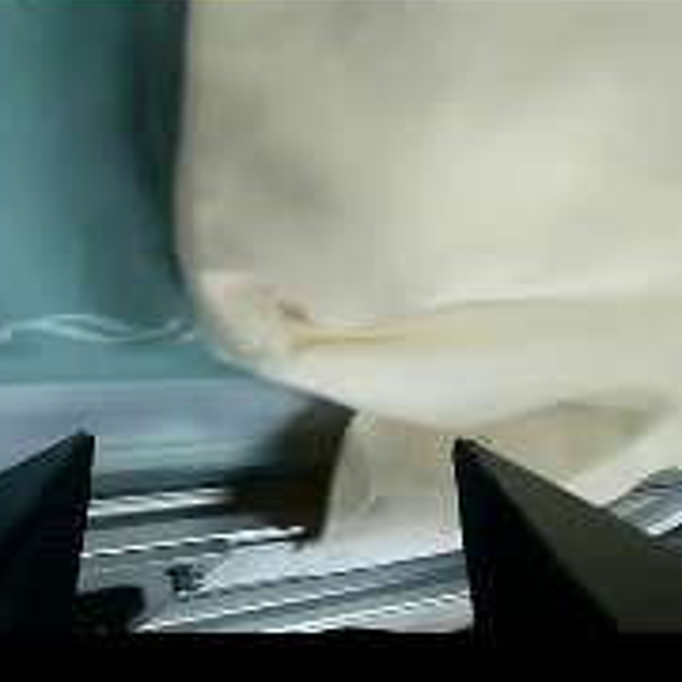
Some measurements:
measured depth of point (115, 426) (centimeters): 21.6
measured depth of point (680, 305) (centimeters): 25.6
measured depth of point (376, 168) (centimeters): 15.9
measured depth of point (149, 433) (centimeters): 22.5
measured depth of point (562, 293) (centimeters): 22.5
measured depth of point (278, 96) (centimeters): 13.6
